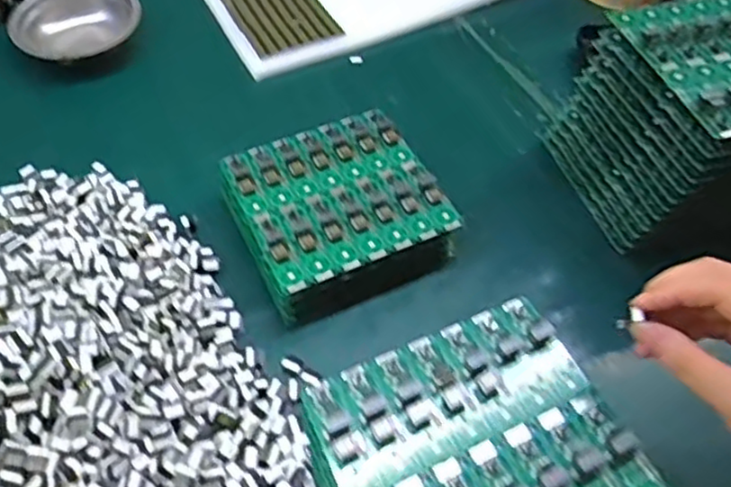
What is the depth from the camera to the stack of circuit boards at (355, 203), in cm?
54.4
